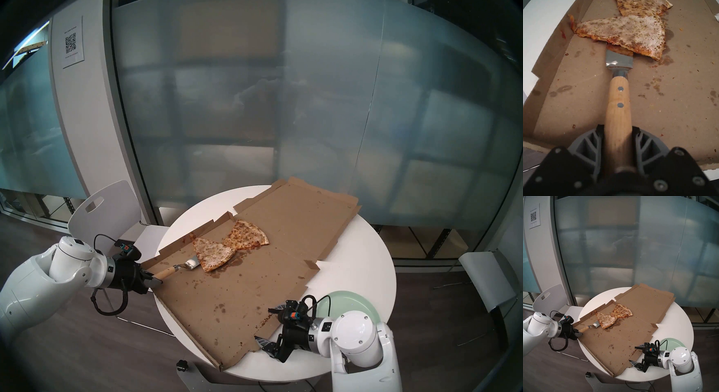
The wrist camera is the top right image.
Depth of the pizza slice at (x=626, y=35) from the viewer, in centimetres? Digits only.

21.7

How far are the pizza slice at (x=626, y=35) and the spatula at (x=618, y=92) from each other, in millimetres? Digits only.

134

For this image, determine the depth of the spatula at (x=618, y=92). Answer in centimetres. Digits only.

13.9

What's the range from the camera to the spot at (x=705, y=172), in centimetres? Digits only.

15.5

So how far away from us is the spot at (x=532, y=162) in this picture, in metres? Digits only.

0.748

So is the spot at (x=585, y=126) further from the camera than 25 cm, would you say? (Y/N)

N.

